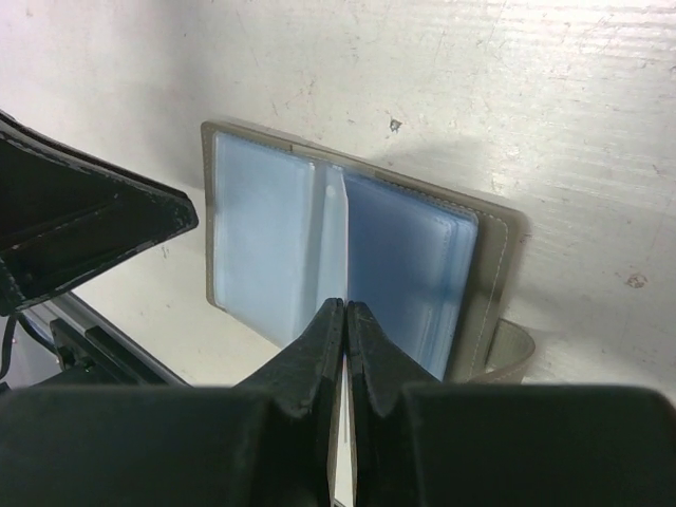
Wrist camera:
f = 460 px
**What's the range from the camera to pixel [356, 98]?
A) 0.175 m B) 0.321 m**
A) 0.175 m

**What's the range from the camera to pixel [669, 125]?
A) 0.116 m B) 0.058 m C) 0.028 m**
A) 0.116 m

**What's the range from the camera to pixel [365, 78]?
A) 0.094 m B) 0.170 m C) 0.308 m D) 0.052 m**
B) 0.170 m

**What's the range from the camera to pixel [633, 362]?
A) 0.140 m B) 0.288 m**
A) 0.140 m

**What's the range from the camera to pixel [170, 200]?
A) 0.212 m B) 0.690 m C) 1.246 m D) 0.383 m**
A) 0.212 m

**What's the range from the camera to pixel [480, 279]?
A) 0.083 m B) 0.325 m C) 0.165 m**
C) 0.165 m

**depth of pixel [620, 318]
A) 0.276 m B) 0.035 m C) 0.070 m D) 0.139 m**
D) 0.139 m

